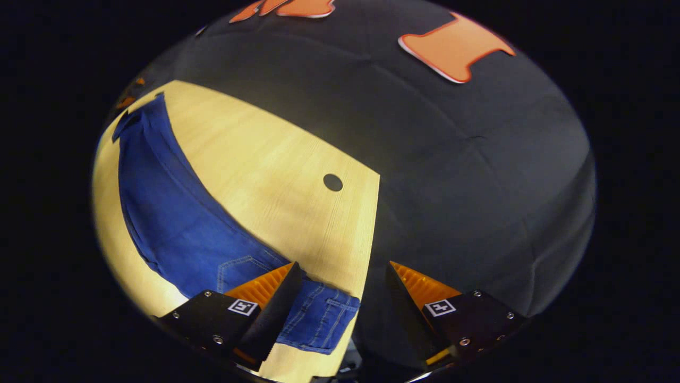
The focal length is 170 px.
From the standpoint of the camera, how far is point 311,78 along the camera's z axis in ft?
1.115

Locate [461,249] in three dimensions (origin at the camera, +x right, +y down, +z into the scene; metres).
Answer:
(0.367, 0.185, 0.393)

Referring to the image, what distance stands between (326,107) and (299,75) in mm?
137

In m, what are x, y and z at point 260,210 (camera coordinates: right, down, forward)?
(-0.151, 0.033, 0.296)

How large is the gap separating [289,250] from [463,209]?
468mm

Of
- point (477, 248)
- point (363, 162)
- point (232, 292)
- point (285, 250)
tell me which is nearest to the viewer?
point (232, 292)

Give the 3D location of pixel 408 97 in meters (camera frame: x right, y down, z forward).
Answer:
(0.170, -0.279, 0.335)

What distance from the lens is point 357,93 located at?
361mm

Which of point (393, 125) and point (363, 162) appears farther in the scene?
point (363, 162)

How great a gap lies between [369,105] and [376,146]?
0.514ft

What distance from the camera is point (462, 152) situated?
1.238 feet

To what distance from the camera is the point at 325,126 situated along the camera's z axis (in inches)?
19.07

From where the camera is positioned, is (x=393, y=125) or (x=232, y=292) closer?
(x=232, y=292)

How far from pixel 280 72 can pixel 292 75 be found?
1.61 inches

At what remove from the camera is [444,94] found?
0.948ft

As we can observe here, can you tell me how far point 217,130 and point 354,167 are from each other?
16.88 inches

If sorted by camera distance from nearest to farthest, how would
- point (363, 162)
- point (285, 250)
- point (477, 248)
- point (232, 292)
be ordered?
1. point (232, 292)
2. point (285, 250)
3. point (477, 248)
4. point (363, 162)

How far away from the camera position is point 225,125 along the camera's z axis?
0.359 m

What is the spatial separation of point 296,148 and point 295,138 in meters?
0.049

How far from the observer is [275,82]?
0.359m

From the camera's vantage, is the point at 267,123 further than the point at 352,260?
Yes

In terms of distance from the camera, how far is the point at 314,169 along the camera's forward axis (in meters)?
0.432

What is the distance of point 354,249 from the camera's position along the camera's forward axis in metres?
0.351
